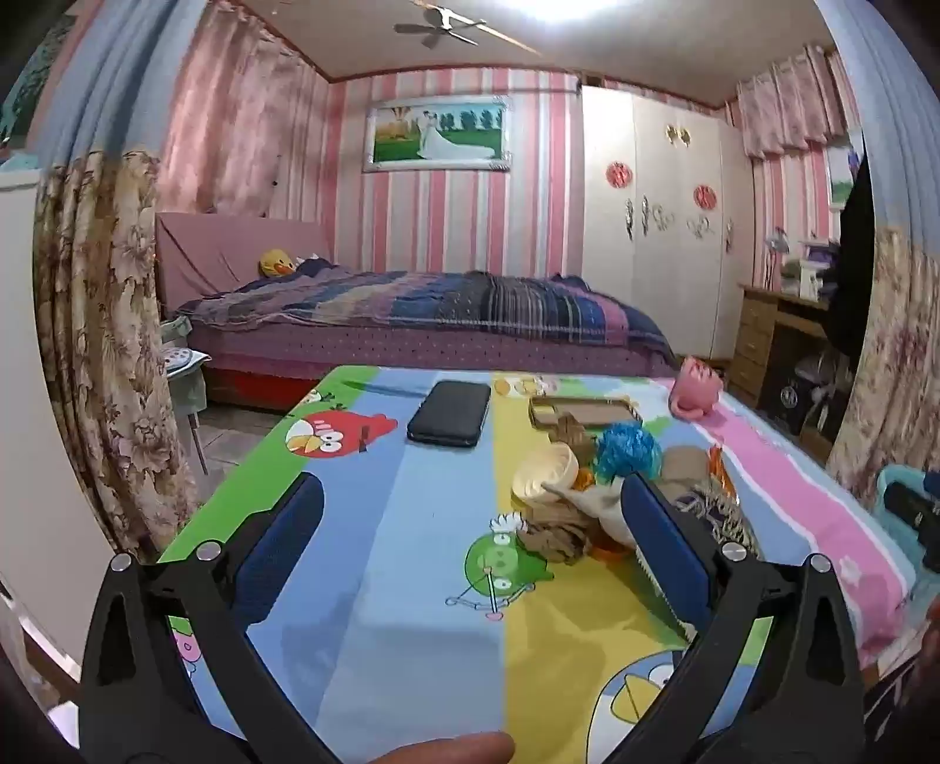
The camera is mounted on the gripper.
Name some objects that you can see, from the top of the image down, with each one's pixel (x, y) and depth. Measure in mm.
framed wedding photo: [465, 131]; 2733 mm
white wardrobe: [669, 198]; 2234 mm
yellow plush duck: [274, 262]; 2110 mm
striped blanket: [560, 308]; 1261 mm
wooden desk: [764, 311]; 1675 mm
brown rectangular tray: [545, 412]; 478 mm
black rectangular case: [453, 414]; 440 mm
blue plastic ball: [624, 448]; 319 mm
brown crumpled cloth: [557, 532]; 227 mm

